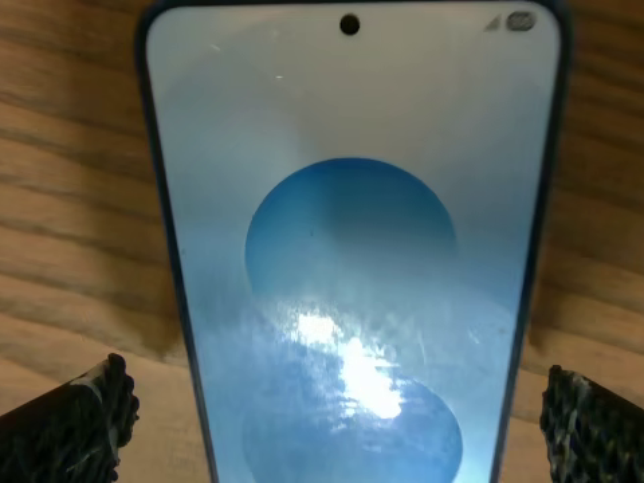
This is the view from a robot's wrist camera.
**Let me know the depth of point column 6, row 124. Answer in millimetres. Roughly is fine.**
Approximately 89 mm.

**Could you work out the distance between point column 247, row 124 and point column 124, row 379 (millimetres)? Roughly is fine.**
It's about 71 mm.

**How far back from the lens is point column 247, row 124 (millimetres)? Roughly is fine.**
Somewhere near 79 mm.

